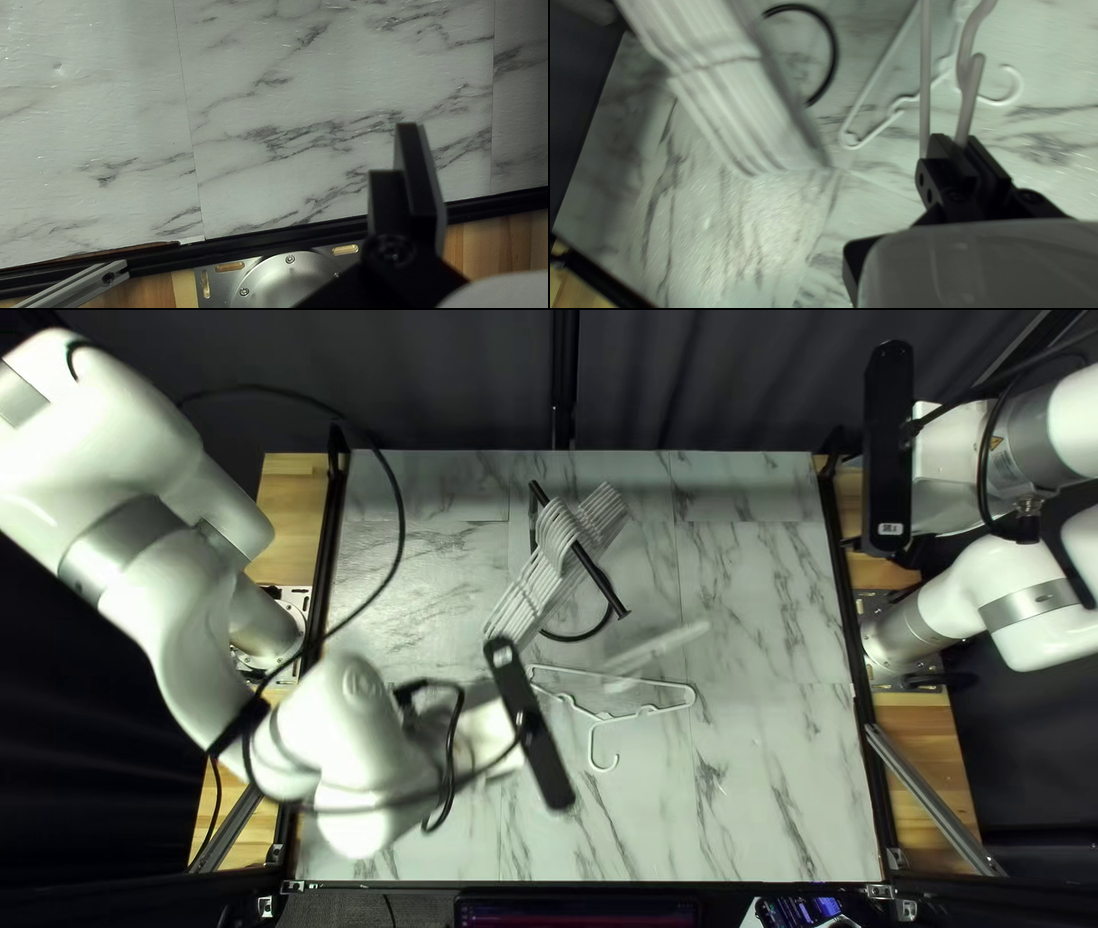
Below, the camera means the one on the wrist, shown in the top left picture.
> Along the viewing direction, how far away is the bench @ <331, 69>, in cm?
53.7
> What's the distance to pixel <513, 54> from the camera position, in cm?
56.6
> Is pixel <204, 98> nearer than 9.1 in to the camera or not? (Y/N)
N
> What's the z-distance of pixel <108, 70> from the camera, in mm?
503
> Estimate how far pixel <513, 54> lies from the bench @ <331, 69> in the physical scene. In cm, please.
20.0
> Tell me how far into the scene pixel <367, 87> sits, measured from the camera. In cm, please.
54.8
